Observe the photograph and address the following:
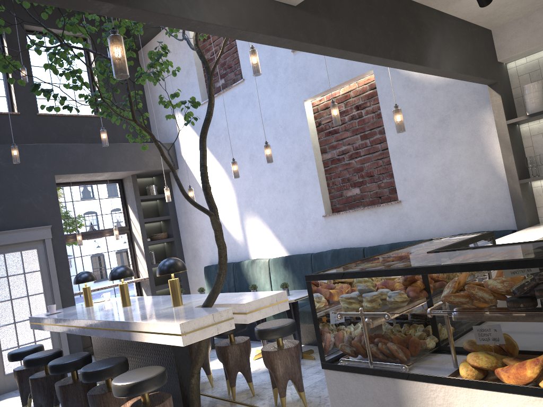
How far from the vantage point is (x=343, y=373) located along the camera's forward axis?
7.02ft

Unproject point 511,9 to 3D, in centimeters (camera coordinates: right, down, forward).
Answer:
(201, -167, 394)

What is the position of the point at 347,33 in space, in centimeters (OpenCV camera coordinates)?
(45, -104, 280)

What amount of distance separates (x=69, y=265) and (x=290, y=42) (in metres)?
6.04

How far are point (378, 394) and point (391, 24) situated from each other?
7.75 ft

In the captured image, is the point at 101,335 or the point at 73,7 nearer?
the point at 73,7

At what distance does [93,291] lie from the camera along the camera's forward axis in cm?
780

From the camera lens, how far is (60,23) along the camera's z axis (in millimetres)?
3172

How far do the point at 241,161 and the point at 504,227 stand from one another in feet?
13.5

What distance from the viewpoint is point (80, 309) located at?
5373 mm

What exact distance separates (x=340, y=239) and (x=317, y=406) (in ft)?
8.51

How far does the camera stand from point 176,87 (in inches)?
340

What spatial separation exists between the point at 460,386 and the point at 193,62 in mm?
7492

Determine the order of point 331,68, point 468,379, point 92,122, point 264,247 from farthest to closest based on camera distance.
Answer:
point 92,122
point 264,247
point 331,68
point 468,379

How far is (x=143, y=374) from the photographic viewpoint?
318cm

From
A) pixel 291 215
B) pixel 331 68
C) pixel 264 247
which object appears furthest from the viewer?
pixel 264 247

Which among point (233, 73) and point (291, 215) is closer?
point (291, 215)

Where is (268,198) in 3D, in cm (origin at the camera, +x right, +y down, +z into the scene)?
(-4, -14, 713)

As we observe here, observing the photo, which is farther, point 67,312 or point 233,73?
point 233,73

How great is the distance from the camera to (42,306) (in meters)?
6.93

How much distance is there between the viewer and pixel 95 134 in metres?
8.66

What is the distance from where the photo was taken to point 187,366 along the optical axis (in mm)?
4071

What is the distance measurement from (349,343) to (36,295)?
616cm
